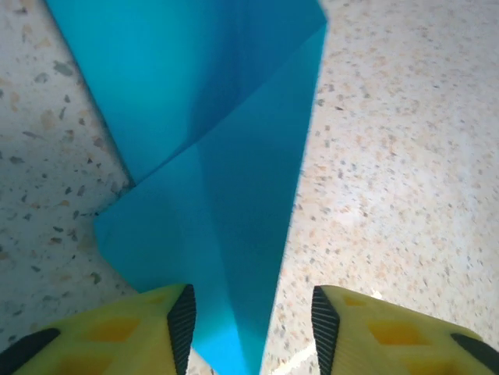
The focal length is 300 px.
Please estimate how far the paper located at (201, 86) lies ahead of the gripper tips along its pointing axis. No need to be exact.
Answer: 4 centimeters.
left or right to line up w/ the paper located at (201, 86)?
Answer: Left.
